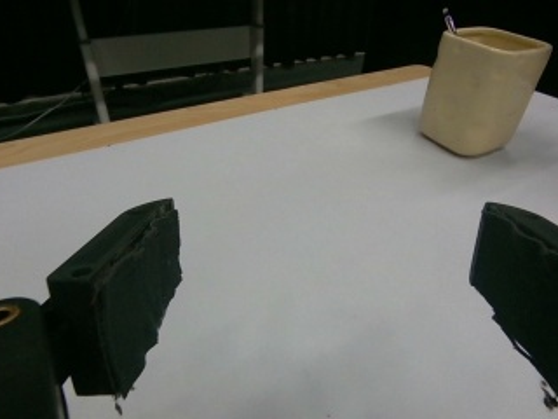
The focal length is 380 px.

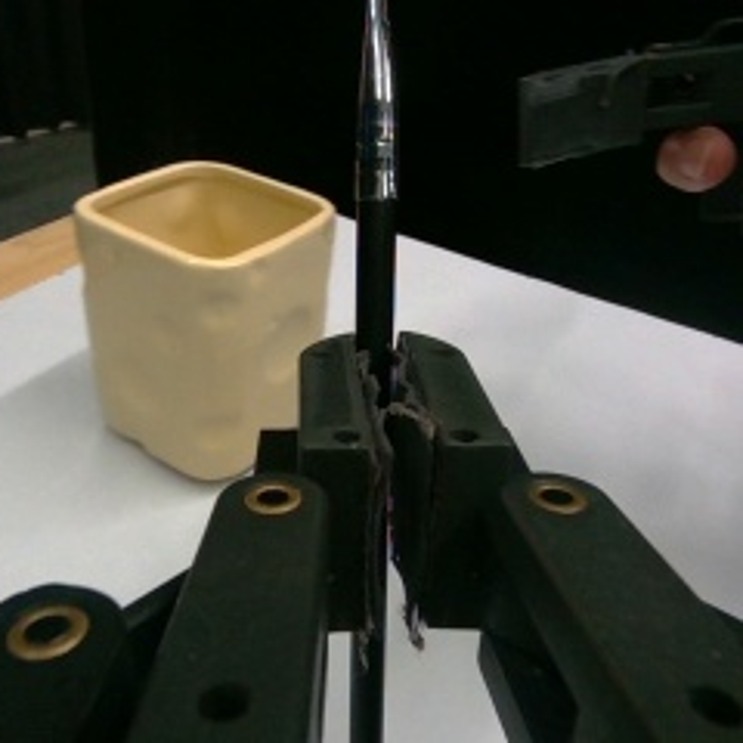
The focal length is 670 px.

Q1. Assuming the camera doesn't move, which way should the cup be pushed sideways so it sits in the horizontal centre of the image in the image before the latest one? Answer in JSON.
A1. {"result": "left"}

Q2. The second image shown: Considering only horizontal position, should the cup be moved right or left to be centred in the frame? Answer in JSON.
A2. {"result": "right"}

